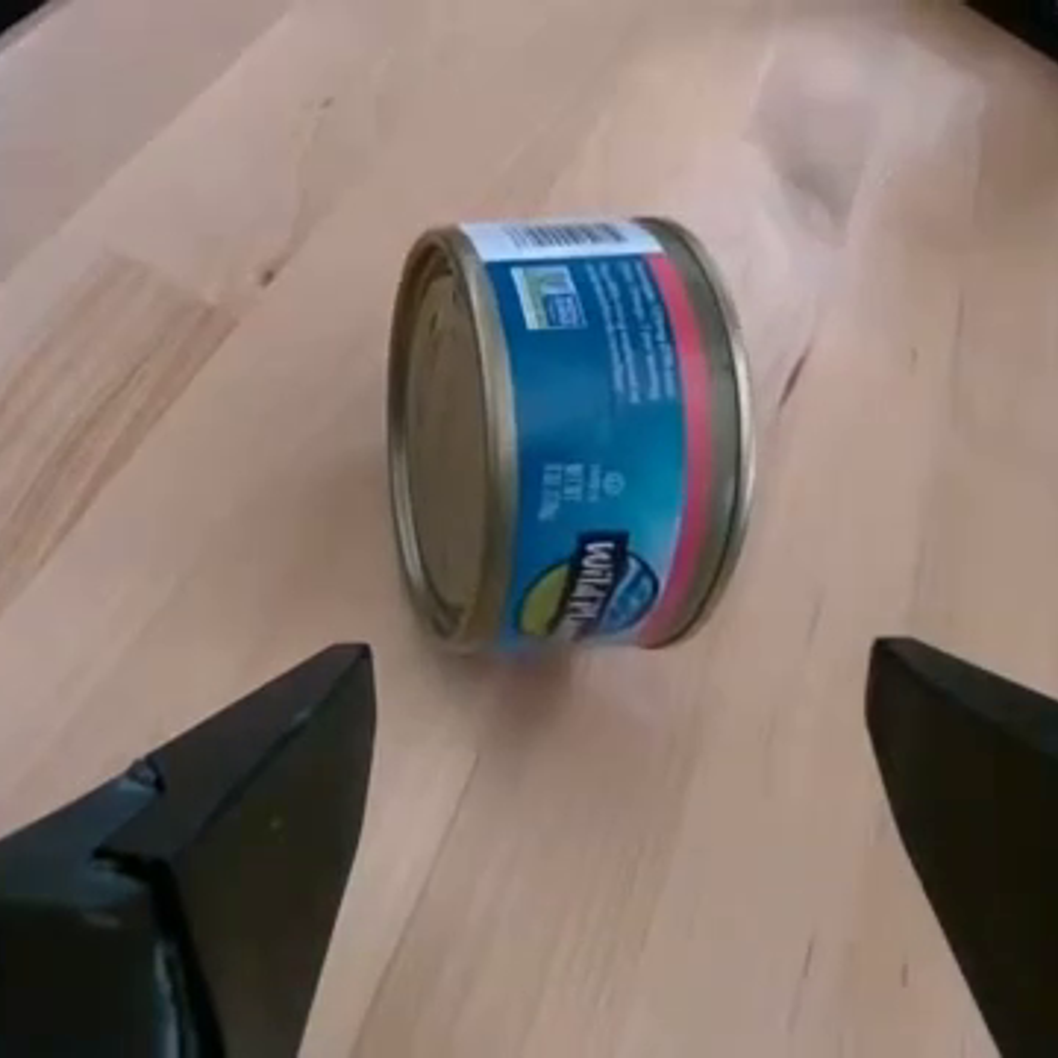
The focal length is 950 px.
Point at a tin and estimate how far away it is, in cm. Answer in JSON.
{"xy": [565, 386], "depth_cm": 14.3}
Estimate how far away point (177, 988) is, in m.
0.063
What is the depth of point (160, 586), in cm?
19.1
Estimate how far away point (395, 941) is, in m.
0.175
